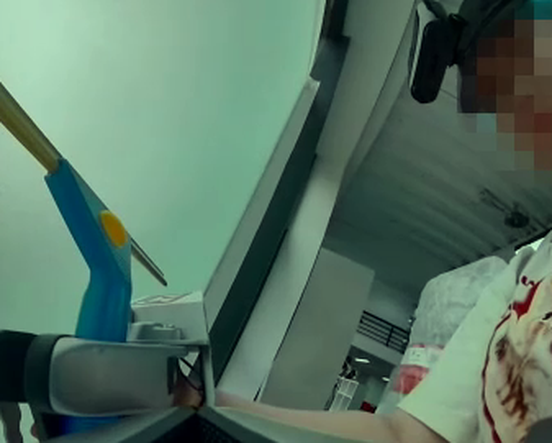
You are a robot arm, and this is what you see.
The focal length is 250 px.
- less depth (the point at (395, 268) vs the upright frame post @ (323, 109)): The upright frame post @ (323, 109).
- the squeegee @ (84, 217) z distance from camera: 0.103 meters.
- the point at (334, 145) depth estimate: 1.962 meters.
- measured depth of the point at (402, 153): 2.095 meters.
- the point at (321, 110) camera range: 1.008 meters.
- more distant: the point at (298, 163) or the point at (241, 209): The point at (298, 163).
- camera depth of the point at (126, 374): 0.070 meters.
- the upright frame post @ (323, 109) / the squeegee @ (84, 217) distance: 1.059 meters.
